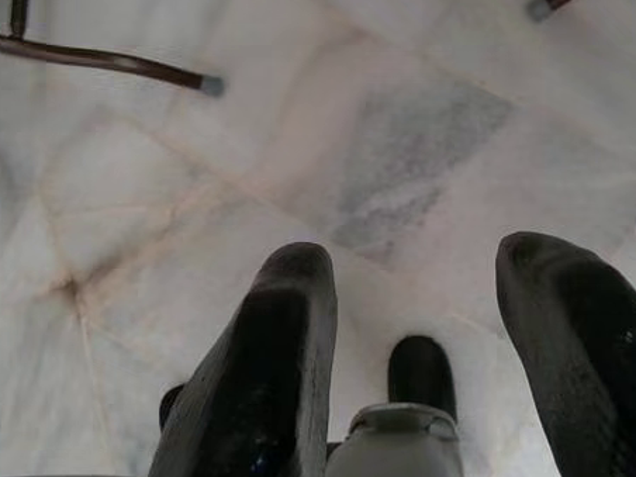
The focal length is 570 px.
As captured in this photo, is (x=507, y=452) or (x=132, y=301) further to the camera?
(x=132, y=301)

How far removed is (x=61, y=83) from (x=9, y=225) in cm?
21.5

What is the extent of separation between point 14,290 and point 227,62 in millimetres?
416

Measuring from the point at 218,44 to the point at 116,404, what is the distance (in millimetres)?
486

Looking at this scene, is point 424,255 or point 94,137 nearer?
point 424,255

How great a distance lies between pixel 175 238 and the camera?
2.441 feet

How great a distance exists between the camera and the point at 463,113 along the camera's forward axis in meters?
0.670

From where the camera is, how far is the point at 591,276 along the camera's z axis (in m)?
0.073

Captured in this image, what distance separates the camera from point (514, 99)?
657 millimetres

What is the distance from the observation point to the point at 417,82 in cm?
69.1

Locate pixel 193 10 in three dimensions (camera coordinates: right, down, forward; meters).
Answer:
(-0.179, -0.328, 0.813)

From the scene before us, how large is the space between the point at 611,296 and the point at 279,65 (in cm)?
72.6

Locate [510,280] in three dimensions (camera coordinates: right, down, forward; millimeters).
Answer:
(32, 7, 94)

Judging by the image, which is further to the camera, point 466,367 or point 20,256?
point 20,256

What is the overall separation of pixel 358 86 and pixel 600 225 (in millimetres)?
334

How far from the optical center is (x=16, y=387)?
0.774 meters

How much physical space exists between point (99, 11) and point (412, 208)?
56.3 centimetres

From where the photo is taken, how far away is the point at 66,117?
2.717ft

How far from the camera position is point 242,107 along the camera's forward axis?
75.0 centimetres

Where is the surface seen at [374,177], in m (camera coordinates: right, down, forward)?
(0.070, -0.073, 0.687)

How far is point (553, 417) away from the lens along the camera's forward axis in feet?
0.259
